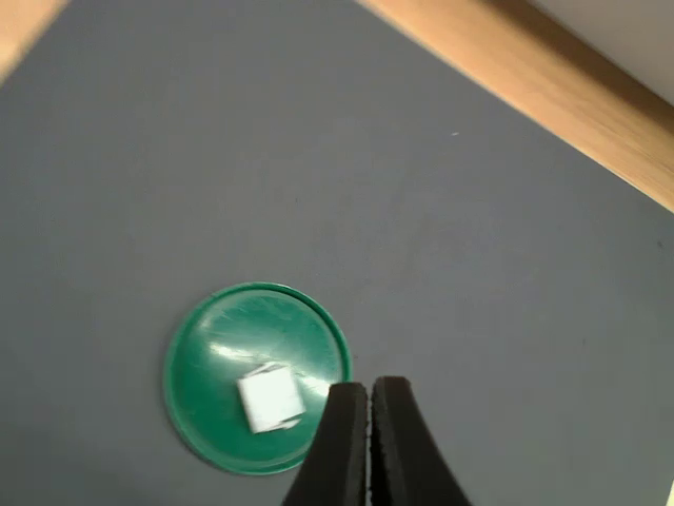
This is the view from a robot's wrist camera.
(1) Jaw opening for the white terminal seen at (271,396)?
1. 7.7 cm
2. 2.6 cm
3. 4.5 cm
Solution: 2.
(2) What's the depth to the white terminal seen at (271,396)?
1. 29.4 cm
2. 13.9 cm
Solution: 1.
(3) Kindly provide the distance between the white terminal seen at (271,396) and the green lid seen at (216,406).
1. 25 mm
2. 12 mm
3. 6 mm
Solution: 1.
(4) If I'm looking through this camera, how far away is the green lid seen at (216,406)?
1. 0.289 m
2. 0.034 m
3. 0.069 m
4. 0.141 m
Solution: 1.
